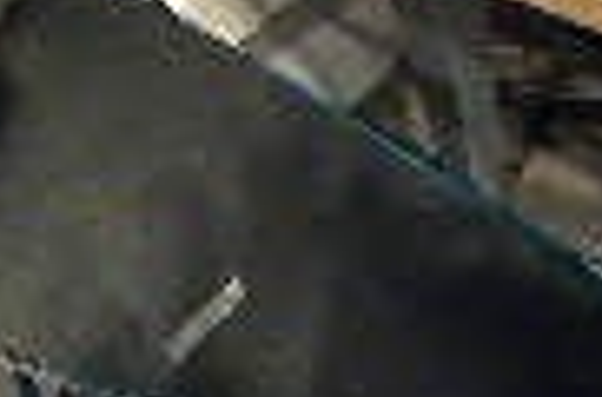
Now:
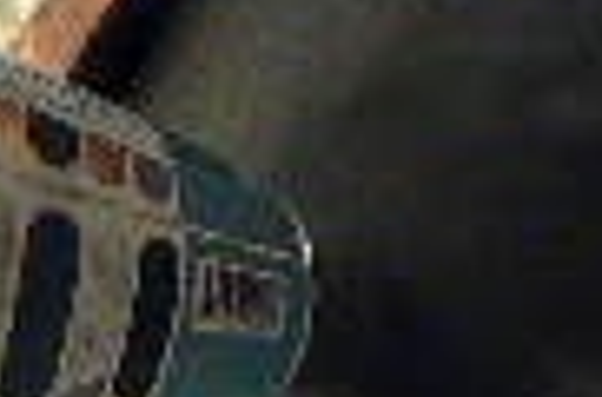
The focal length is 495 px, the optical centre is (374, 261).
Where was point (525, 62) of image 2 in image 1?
[148, 195]
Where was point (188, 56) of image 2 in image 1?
out of view
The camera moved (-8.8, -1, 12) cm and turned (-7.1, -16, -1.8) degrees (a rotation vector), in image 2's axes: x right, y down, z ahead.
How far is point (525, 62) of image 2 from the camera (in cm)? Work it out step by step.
In image 1: (148, 195)
Lens distortion: too large to triangulate
Depth ≈ 13.5 cm
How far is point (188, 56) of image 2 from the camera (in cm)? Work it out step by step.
In image 1: out of view, so can't triangulate
Depth ≈ 24.6 cm
